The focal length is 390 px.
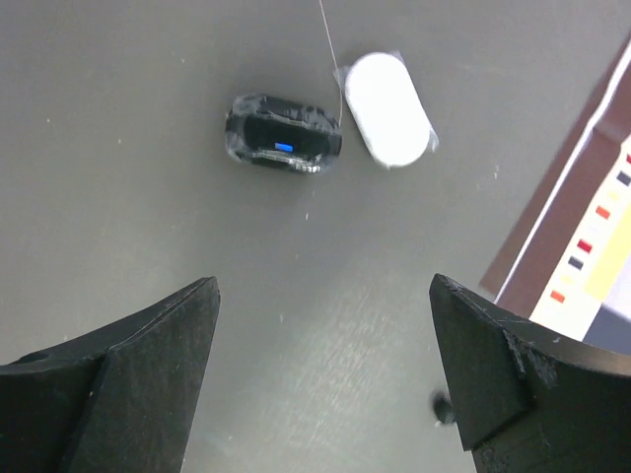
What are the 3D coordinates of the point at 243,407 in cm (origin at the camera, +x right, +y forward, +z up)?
(-5.2, 25.7, -11.4)

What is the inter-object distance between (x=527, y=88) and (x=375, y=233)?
0.476 feet

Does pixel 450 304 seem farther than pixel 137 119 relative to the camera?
No

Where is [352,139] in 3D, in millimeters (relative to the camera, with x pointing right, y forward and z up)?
(20, 246, 62)

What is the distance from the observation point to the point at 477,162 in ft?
0.858

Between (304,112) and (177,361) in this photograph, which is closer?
(177,361)

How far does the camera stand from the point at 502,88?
258 mm

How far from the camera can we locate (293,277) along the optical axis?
25.1cm

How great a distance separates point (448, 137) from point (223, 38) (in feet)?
0.506

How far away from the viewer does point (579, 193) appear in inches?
10.90

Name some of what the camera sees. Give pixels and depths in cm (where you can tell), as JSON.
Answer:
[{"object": "black oval charging case", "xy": [284, 146], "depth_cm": 21.5}, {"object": "earbud", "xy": [444, 406]}, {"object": "white oval pod", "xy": [389, 108], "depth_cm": 22.3}]

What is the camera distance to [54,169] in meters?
0.220

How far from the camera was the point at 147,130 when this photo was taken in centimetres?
22.6

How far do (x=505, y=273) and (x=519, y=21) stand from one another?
0.172 m

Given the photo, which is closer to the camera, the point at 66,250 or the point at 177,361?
the point at 177,361

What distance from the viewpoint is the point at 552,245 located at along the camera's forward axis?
0.279 metres

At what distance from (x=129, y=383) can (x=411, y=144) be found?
0.653ft

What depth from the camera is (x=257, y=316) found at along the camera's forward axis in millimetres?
250
